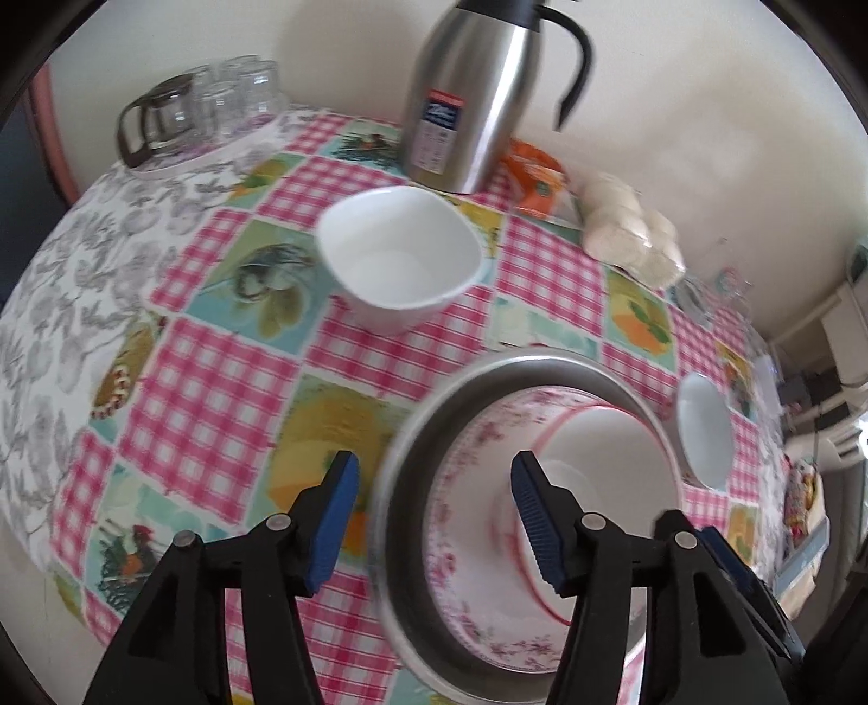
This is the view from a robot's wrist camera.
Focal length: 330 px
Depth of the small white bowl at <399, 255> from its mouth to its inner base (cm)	5.8
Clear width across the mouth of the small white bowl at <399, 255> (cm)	10.7
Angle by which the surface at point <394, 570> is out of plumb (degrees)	75
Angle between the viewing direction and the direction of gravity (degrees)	29
